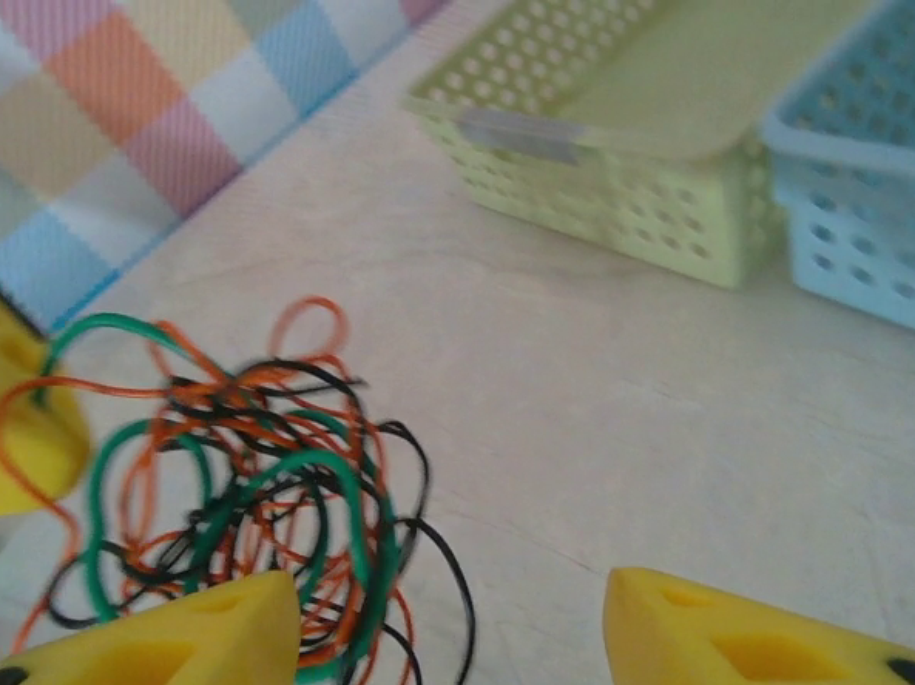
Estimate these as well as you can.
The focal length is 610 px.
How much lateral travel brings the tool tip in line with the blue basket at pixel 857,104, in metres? Probably 0.155 metres right.
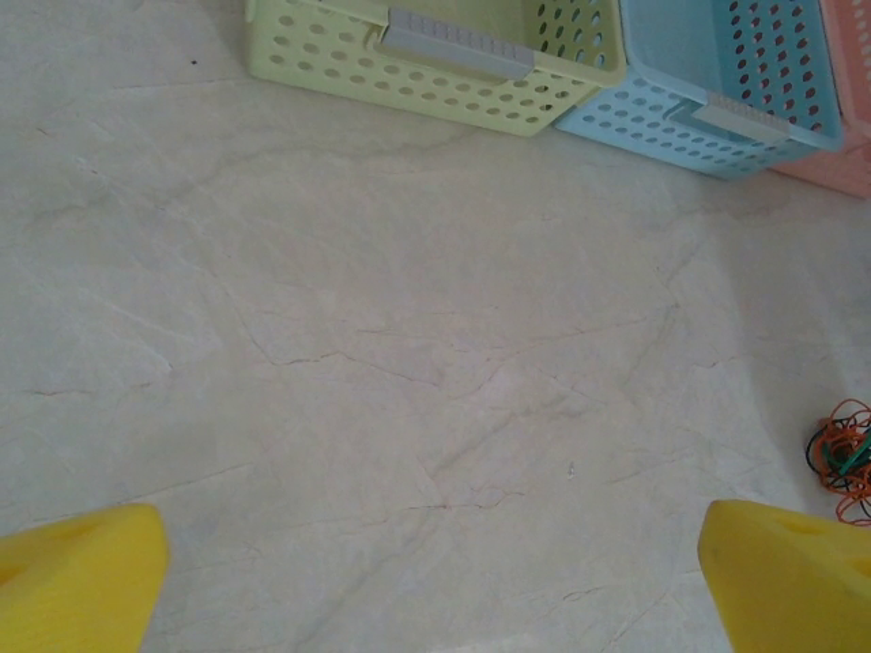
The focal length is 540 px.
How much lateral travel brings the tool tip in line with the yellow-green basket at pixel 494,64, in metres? Probably 0.034 metres right.
